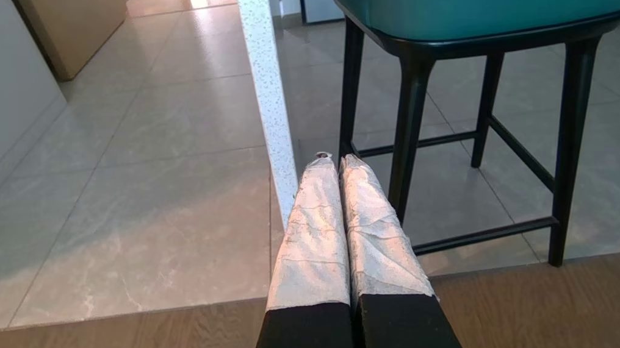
Pixel (240, 278) is how far from the camera? (in centimeters) Answer in a sentence.
That's 93.9 cm.

Say which is nearer to the lens: pixel (504, 22) or pixel (484, 215). Answer in a sentence.
Pretty sure it's pixel (504, 22).

how far between pixel (465, 138) and pixel (240, 278)
(in centimeters) Tell me briefly.
Just about 69.5 cm.

Estimate how far from the lens pixel (465, 138) is. (in centimeters) Tell me briefly.
Roughly 107.5 cm from the viewpoint.

Is pixel (143, 211) or pixel (21, 14) the nearer one? Answer in a sentence.
The closer one is pixel (143, 211).

What's the camera's distance to pixel (95, 71)? (in centimeters) Tell me briefly.
Roughly 210.6 cm.

Q: distance between pixel (504, 22) and pixel (143, 211)? (in centimeters) Tell me briefly.
Somewhere around 104.7 cm.

How far is it from pixel (21, 14) over to pixel (95, 71)? (in centimeters) Tell me briefly.
roughly 38.9 cm

